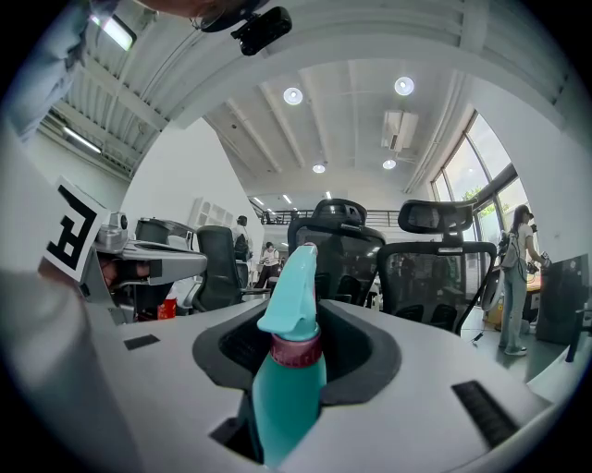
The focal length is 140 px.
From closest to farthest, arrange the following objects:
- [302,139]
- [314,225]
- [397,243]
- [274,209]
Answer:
[397,243], [314,225], [302,139], [274,209]

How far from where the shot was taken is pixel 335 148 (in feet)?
16.48

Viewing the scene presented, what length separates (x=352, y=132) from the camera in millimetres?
4149

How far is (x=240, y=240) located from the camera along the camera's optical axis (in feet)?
6.95

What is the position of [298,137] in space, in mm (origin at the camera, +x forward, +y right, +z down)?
(5056, 53, -3911)

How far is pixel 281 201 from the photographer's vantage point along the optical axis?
6708mm

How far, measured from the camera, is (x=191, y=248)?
1471 millimetres

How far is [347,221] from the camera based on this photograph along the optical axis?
0.57m

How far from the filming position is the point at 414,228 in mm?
476

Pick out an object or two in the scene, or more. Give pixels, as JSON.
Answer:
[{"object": "spray bottle", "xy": [288, 380]}]

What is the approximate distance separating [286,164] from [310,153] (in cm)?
134.6

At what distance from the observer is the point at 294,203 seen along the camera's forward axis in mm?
6675

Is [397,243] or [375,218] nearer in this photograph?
[397,243]

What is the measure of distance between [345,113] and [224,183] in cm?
432.8

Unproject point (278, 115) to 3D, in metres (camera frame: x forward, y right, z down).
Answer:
(4.049, -0.641, -4.166)

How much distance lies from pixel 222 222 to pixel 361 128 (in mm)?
5168

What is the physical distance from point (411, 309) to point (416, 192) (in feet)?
19.03

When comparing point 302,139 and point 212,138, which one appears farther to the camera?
point 302,139
